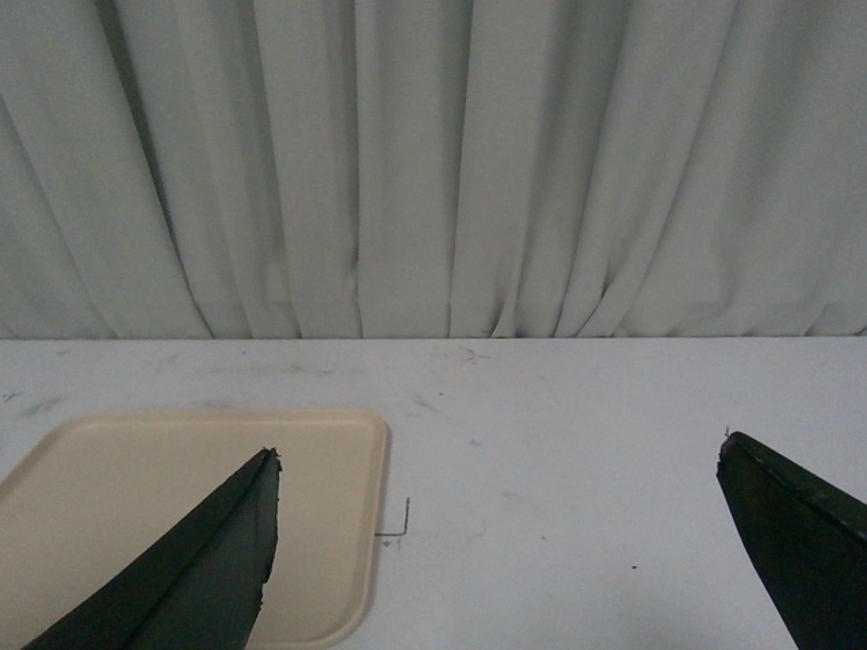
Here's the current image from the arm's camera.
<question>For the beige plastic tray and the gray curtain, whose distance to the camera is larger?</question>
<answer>The farther one is the gray curtain.</answer>
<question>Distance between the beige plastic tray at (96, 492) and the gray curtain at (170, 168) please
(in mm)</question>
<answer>About 300 millimeters.</answer>
